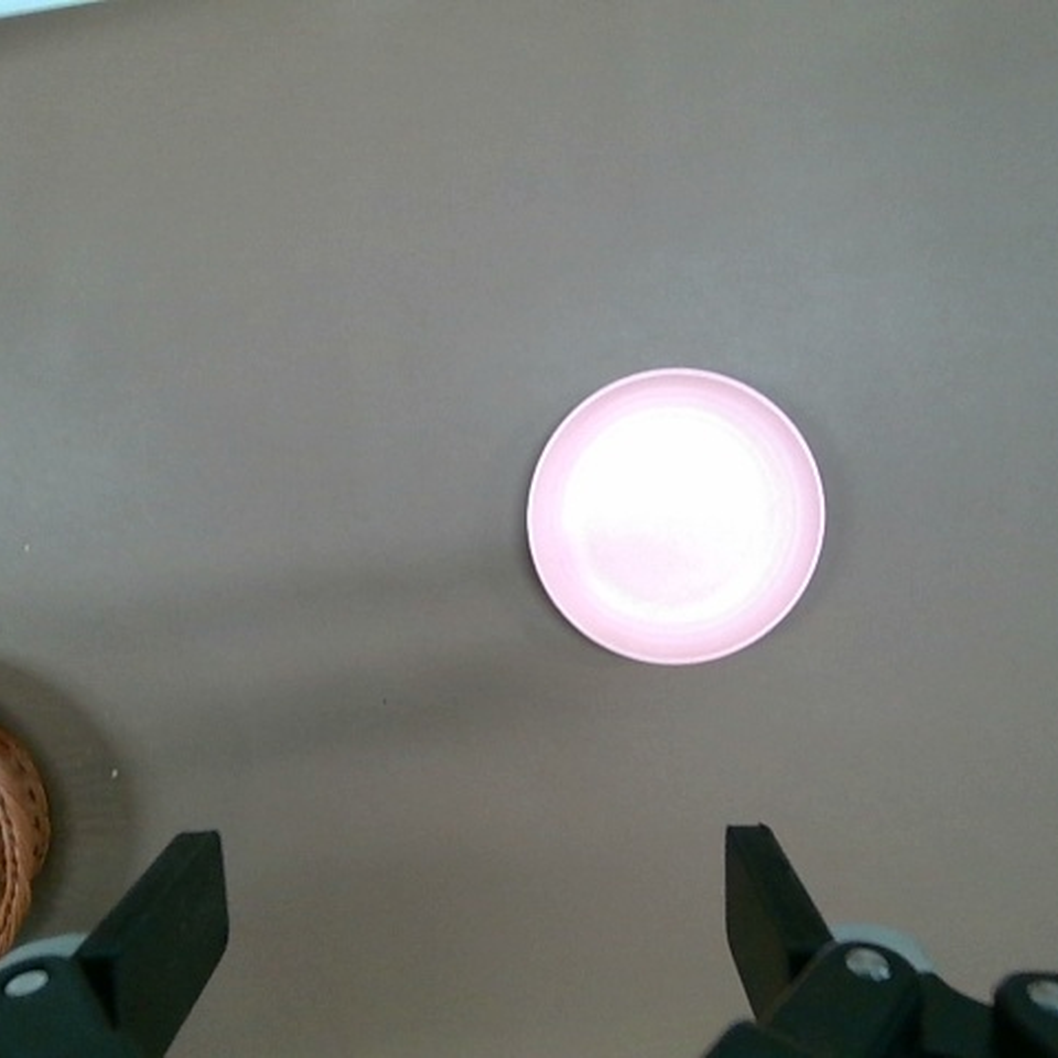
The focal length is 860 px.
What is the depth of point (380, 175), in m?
0.589
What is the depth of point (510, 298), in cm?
59.1
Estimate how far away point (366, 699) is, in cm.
62.1
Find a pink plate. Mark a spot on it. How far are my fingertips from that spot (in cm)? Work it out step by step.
Where the fingertips would meet: pixel (475, 843), depth ≈ 16.4 cm
Pink plate: pixel (675, 508), depth ≈ 58.9 cm
Forward = object depth − fingertip depth = 58.9 − 16.4 = 42.5 cm
Right of the fingertips ≈ 11.0 cm
Down from the fingertips ≈ -7.7 cm
Distance = √(forward² + right² + down²) = √(42.5² + 11.0² + (-7.7)²) = 44.6 cm
